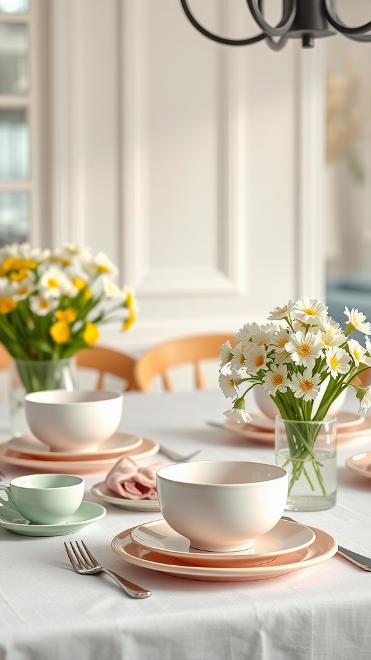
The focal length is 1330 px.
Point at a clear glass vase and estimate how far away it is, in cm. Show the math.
Position in the image: (308, 462)
Opposite edges: (301, 421), (315, 510)
Size in pixels = √((315 - 301)² + (510 - 421)²) = 90 px
Real size ≈ 12.8 cm
Depth = focal length × real size / size in pixels = 1330 × 12.8 / 90 = 189.2 cm
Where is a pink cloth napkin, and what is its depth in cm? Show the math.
Position in the image: (133, 479)
Opposite edges: (106, 475), (155, 483)
Size in pixels = √((155 - 106)² + (483 - 475)²) = 50 px
Real size ≈ 7.1 cm
Depth = focal length × real size / size in pixels = 1330 × 7.1 / 50 = 188.9 cm
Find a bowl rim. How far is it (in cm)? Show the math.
Position in the image: (224, 486)
Opposite edges: (157, 475), (286, 474)
Size in pixels = √((286 - 157)² + (475 - 474)²) = 129 px
Real size ≈ 15.8 cm
Depth = focal length × real size / size in pixels = 1330 × 15.8 / 129 = 162.9 cm
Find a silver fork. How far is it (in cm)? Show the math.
Position in the image: (95, 567)
Opposite edges: (64, 547), (147, 597)
Size in pixels = √((147 - 64)² + (597 - 547)²) = 97 px
Real size ≈ 11.7 cm
Depth = focal length × real size / size in pixels = 1330 × 11.7 / 97 = 160.4 cm
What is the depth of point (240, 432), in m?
2.367
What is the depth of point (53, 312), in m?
2.449
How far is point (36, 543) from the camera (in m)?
1.755
